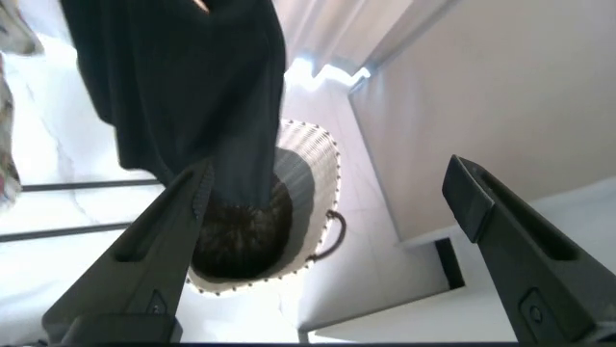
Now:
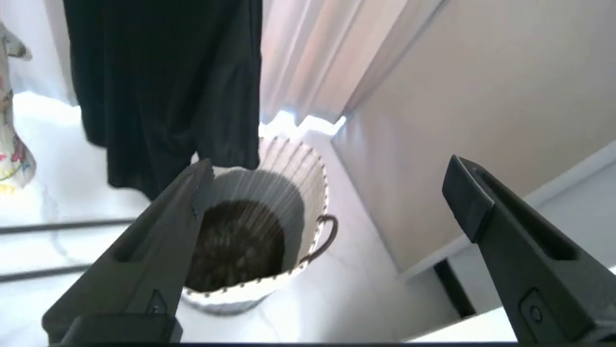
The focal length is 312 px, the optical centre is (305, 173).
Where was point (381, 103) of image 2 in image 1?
[409, 65]
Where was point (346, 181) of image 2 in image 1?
[359, 143]
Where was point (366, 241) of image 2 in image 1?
[372, 208]
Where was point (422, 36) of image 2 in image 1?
out of view
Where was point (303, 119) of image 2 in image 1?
[321, 68]
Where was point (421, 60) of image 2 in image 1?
[462, 23]
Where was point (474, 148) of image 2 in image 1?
[500, 138]
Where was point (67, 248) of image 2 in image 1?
[86, 207]
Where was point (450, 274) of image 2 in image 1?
[449, 248]
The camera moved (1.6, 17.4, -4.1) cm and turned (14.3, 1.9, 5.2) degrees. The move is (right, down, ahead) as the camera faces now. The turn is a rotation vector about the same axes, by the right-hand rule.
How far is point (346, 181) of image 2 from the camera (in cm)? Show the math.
Same point in image 1: (359, 143)
Lens distortion: small
Without the rotation = (359, 143) rotated by (-14.3, -1.9, -5.2) degrees = (349, 217)
Shift in y = 217 - 181 = 36 px
Pixels from centre = 217 - 173 = 44 px
Depth = (focal length * move down - pixels from centre * move ahead) / shift = (312 * 17.4 - 44 * (-4.1)) / 36 = (5428.8 - (-180.4)) / 36 = 5609.2 / 36 = 155.8 cm
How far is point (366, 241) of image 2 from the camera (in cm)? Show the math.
Same point in image 1: (372, 208)
Lens distortion: small
Without the rotation = (372, 208) rotated by (-14.3, -1.9, -5.2) degrees = (372, 284)
Shift in y = 284 - 241 = 43 px
Pixels from centre = 284 - 173 = 111 px
Depth = (focal length * move down - pixels from centre * move ahead) / shift = (312 * 17.4 - 111 * (-4.1)) / 43 = (5428.8 - (-455.1)) / 43 = 5883.9 / 43 = 136.8 cm
